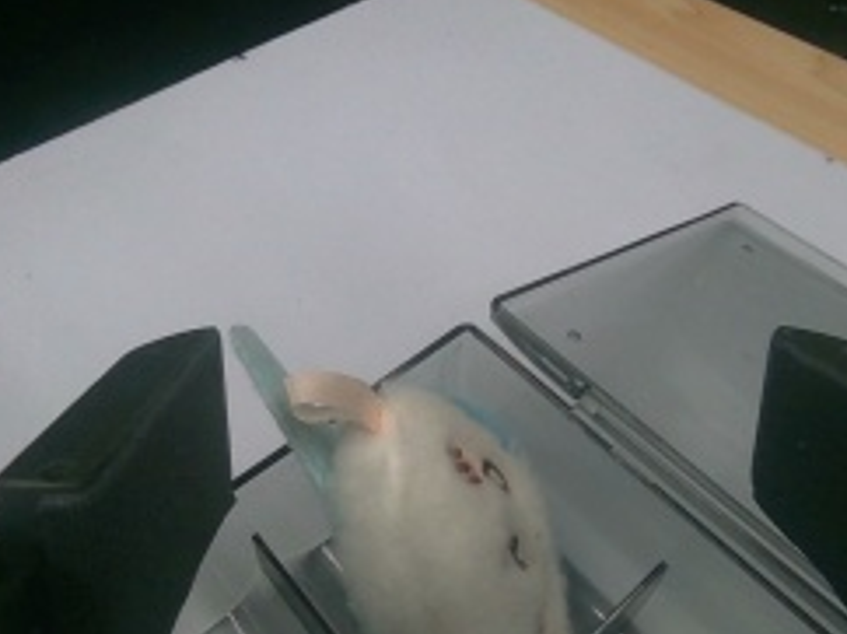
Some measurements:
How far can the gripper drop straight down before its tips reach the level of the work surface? 8.5 centimeters.
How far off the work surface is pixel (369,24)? 0.0 centimeters.
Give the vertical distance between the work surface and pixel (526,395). 4.2 centimeters.
